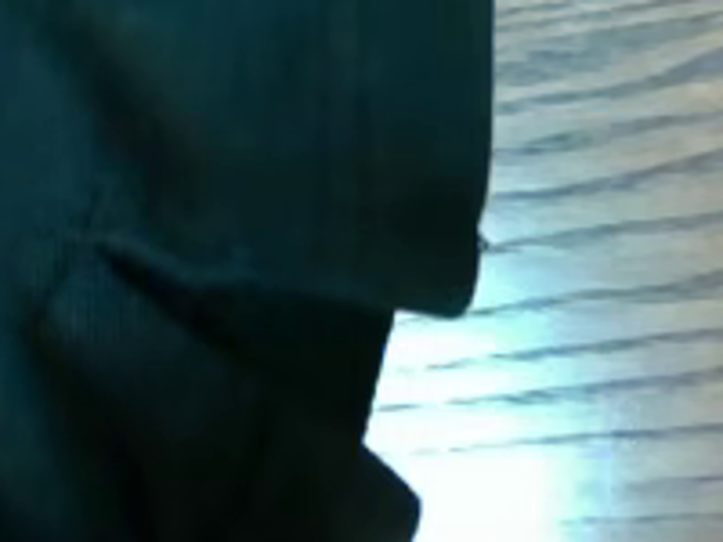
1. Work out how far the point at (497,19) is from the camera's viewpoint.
201 mm
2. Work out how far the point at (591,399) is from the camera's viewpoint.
225 mm
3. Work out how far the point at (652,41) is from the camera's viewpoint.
200 mm
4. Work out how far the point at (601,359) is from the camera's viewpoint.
222 mm
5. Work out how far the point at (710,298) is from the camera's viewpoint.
216 mm
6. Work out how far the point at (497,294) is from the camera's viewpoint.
219 mm
